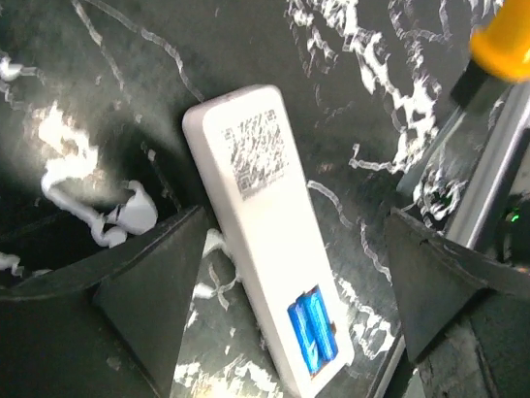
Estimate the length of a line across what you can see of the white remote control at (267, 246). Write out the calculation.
Actual span ~ 4.0 cm
Edge pixels: (232, 259), (319, 228)
Span in the image = sqrt((319 - 232)**2 + (259 - 228)**2) = 92 px
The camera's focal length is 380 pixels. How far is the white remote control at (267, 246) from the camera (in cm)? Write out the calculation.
Distance = focal length * actual span / span in the image = 380 * 4.0 / 92 = 16.5 cm
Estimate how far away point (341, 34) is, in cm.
19.2
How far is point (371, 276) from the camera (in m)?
0.234
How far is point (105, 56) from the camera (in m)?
0.125
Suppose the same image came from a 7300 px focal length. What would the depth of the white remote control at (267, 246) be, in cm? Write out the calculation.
Distance = focal length * actual span / span in the image = 7300 * 4.0 / 92 = 317.4 cm
